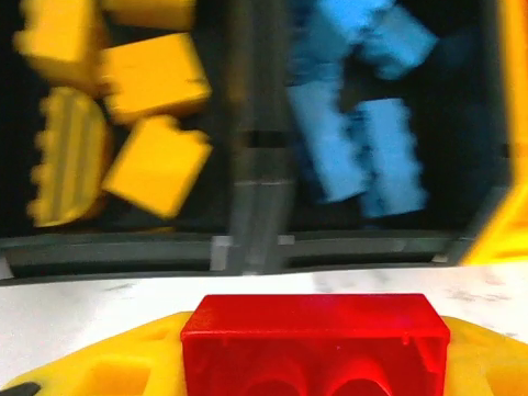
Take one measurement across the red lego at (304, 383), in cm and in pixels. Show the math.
Real size ≈ 4.1 cm
Edge pixels: (186, 383), (444, 383)
Size in the image = 444 - 186 = 258 px
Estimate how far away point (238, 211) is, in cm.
17.8
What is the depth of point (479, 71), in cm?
21.5
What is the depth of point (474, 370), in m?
0.069
